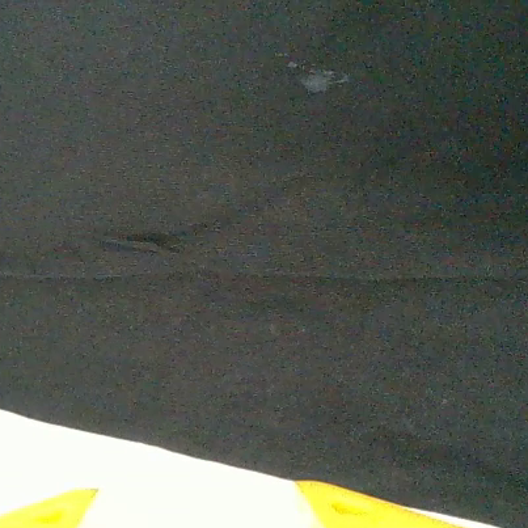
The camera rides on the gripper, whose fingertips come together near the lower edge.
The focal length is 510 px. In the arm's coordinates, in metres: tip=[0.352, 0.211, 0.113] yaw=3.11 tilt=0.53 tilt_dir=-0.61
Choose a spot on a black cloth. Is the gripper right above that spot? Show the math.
Black cloth: pixel (287, 239)
Going straight down, the gripper lands at: (317, 374)
Error right in the picture ≈ -0.011 m
Error up in the picture ≈ 0.048 m
Picture right, in the arm's axes = (cos(yaw), sin(yaw)) = (cos(3.11), sin(3.11)) = (-1.000, 0.032)
Picture up, in the arm's axes = (-sin(yaw), cos(yaw)) = (-0.032, -1.000)
Move = error right × picture right + error up × picture up = -0.011 × (-1.000, 0.032) + 0.048 × (-0.032, -1.000) = (0.009, -0.048) m
Goal = tip + move = (0.352, 0.211) + (0.009, -0.048) = (0.361, 0.163) m
Length of the move = √(0.009² + (-0.048)²) = 0.049 m
Lined up (within 0.02 m)? 0.049 ≥ 0.02, so no
